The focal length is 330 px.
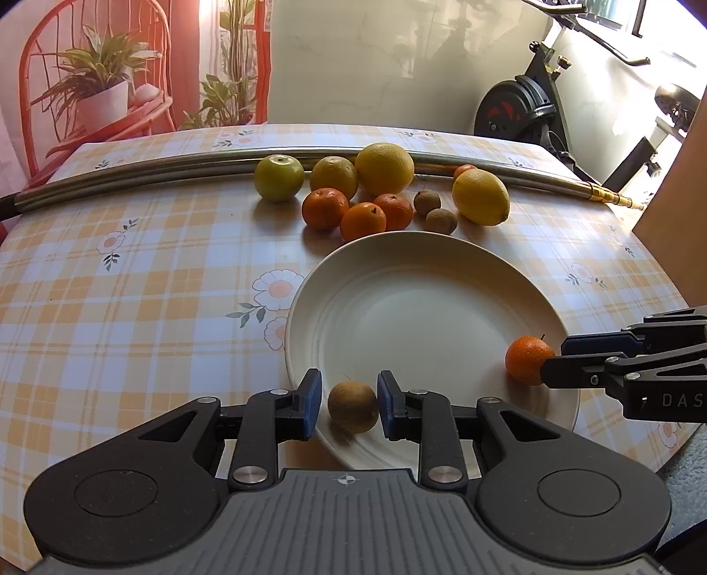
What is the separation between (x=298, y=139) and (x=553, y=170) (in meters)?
0.45

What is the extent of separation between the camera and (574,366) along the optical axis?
0.495ft

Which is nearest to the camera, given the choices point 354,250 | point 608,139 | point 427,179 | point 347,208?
point 354,250

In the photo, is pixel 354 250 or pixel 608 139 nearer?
pixel 354 250

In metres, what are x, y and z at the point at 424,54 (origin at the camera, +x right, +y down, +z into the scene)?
(0.339, -1.080, 1.119)

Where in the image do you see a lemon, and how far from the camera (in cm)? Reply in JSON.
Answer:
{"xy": [480, 197], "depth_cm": 28.8}

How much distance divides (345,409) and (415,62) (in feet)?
4.96

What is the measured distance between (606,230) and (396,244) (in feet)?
1.25

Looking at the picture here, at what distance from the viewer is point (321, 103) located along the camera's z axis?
1.23m

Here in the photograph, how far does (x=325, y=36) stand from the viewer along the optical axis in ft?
3.29

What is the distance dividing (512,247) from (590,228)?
0.630 feet

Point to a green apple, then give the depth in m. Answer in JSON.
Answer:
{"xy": [279, 178], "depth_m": 0.276}

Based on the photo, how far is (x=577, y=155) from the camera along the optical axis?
996 millimetres

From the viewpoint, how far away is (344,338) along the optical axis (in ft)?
0.69

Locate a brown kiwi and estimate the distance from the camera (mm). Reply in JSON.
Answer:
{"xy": [352, 406], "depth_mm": 140}

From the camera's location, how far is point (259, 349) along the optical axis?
7.97 inches

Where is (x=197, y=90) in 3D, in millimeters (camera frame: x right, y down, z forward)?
(-419, -590, 719)

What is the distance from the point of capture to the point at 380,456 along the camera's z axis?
0.529 feet

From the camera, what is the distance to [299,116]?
125.8 cm

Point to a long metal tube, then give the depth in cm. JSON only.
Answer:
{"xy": [133, 173], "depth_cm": 28.8}

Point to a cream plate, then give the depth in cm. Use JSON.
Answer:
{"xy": [424, 310], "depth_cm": 23.5}

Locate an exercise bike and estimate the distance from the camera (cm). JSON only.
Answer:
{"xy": [530, 106], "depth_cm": 93.3}

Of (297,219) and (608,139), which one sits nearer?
(297,219)
